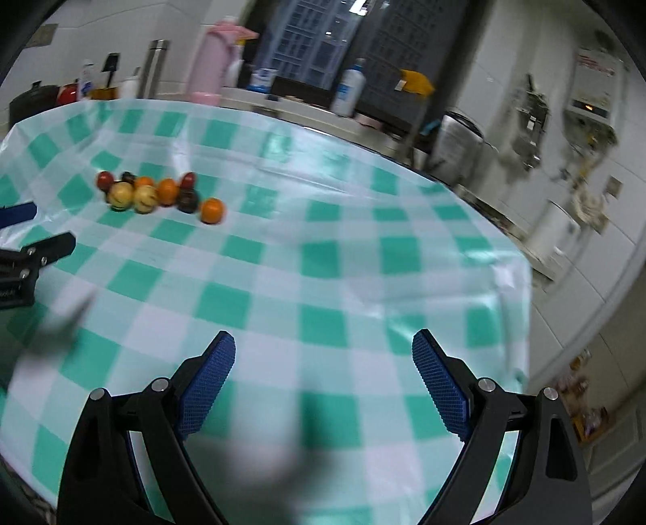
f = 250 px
Which sits closer to the camera, point (x=242, y=194) or point (x=365, y=344), in this frame? point (x=365, y=344)
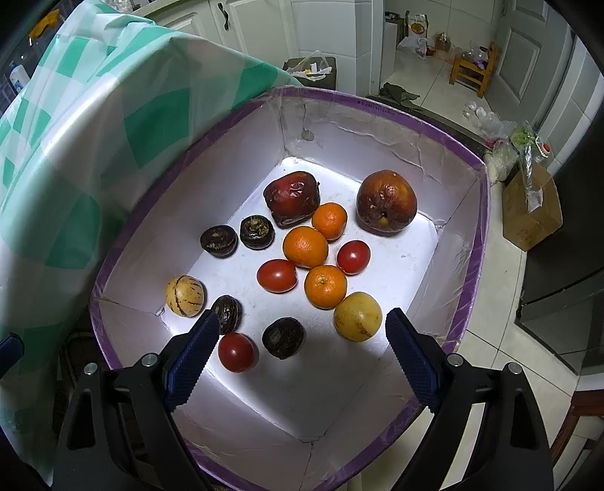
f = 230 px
Which sits closer to the camera, point (x=116, y=206) or point (x=190, y=167), in this frame? point (x=116, y=206)
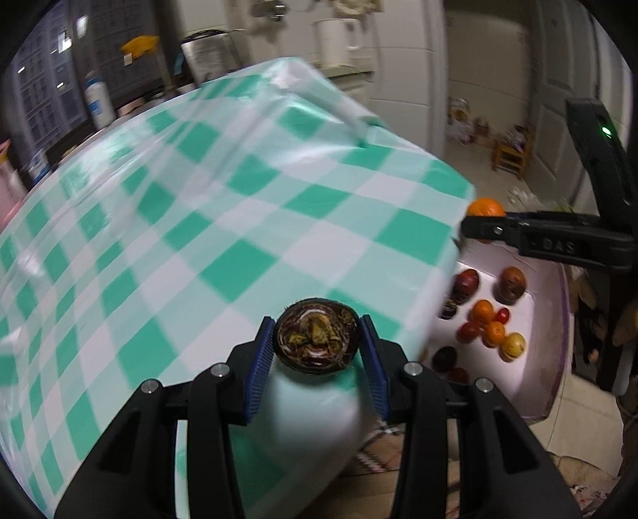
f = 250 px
Which sits closer to the camera, point (x=434, y=227) or point (x=459, y=129), in this frame? point (x=434, y=227)
